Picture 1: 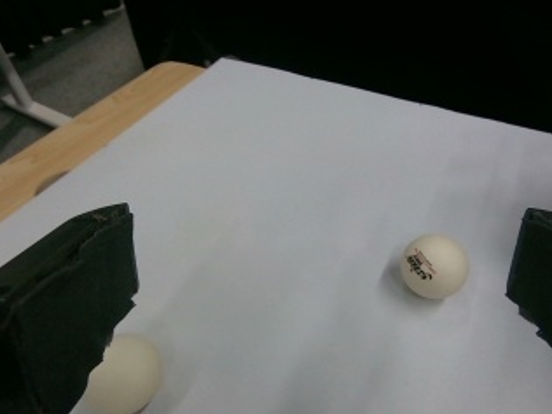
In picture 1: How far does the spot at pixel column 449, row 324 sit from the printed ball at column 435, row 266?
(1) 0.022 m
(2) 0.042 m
2
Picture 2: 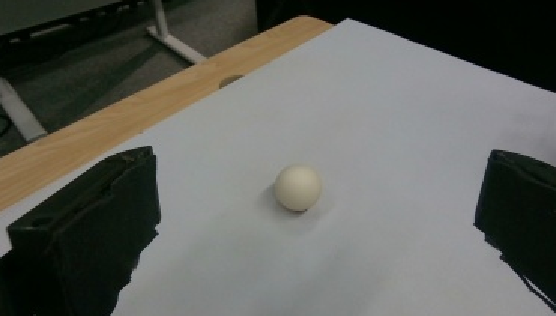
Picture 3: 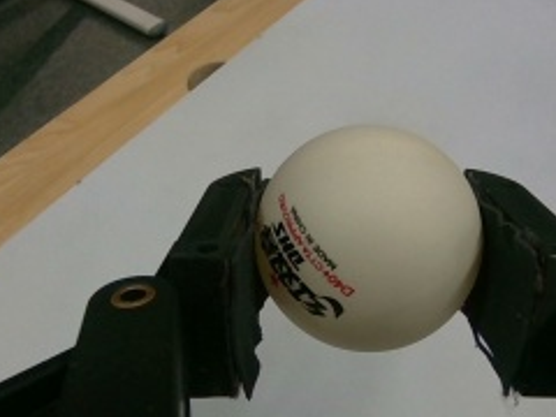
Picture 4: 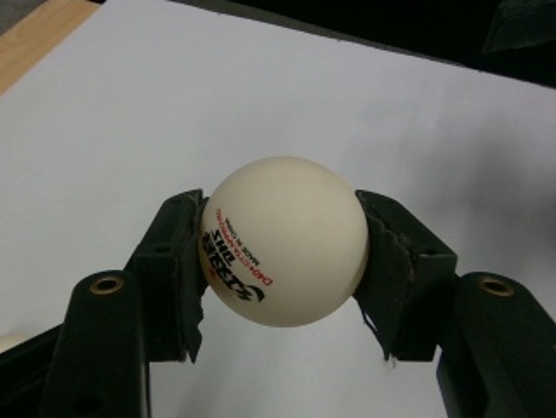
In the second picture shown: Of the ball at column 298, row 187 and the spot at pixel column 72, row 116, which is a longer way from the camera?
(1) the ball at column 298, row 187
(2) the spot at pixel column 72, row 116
2
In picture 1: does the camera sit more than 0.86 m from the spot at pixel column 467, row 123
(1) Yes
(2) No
2
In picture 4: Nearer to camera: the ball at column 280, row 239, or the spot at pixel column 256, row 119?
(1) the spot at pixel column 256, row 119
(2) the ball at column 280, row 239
2
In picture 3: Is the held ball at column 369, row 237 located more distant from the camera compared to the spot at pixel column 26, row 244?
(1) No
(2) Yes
1
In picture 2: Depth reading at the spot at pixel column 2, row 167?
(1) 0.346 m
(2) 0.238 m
1
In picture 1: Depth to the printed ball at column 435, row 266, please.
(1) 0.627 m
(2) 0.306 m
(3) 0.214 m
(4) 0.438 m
3
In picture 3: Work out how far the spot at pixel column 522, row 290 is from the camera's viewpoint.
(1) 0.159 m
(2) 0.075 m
2
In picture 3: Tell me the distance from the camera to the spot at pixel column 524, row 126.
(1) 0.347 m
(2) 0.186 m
1
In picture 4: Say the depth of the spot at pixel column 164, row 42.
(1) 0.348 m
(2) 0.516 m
1
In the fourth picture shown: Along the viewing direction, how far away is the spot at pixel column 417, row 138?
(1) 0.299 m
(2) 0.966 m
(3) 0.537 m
1
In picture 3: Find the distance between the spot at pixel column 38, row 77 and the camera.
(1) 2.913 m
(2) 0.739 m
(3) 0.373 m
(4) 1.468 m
4
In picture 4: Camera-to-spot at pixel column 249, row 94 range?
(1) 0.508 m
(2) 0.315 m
2
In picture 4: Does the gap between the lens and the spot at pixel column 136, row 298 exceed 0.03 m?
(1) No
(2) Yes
2
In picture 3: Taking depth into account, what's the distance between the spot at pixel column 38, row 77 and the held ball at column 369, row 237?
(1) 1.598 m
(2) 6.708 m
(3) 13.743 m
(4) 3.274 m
1
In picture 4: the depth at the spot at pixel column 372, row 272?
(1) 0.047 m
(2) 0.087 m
2
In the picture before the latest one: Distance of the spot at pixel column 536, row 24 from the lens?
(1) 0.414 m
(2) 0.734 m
1
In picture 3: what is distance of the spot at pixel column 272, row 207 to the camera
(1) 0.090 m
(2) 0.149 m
1
